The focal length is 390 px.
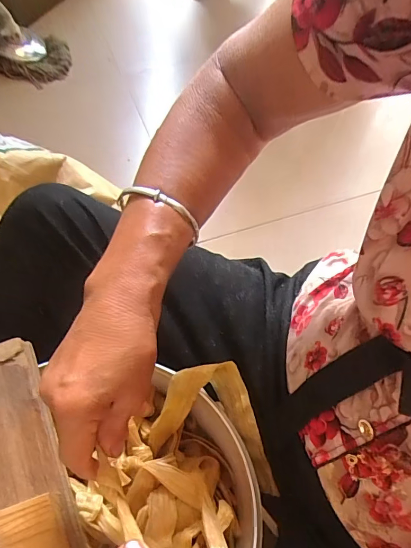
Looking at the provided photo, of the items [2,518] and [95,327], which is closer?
[95,327]

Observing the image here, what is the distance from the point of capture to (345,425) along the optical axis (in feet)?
0.921

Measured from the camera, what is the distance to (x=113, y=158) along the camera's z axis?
145.1cm

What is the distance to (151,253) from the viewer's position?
0.267m

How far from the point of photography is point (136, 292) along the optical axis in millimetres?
256

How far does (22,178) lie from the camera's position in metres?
0.556

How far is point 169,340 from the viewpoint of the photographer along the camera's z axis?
435 millimetres

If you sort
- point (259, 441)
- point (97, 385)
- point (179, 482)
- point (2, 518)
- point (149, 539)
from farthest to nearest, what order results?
point (259, 441)
point (179, 482)
point (149, 539)
point (2, 518)
point (97, 385)

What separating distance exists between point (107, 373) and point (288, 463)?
0.251 m

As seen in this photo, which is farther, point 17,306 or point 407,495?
point 17,306

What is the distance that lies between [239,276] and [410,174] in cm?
25.1

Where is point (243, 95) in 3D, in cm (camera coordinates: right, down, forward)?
(2.6, -12.2, 30.7)

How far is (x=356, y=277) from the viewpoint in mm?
273

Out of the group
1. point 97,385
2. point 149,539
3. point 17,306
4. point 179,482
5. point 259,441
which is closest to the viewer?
point 97,385

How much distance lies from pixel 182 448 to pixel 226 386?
0.354 feet

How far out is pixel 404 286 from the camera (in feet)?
0.801

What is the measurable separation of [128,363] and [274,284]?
0.259m

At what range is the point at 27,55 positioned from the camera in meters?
1.256

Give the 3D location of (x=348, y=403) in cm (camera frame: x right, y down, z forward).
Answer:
(10.5, 9.8, 28.3)

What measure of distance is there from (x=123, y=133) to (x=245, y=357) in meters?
1.183

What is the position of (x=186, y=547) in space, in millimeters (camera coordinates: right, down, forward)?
(-17, 249, 315)

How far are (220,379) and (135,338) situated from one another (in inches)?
7.57

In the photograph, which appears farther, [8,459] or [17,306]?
[17,306]
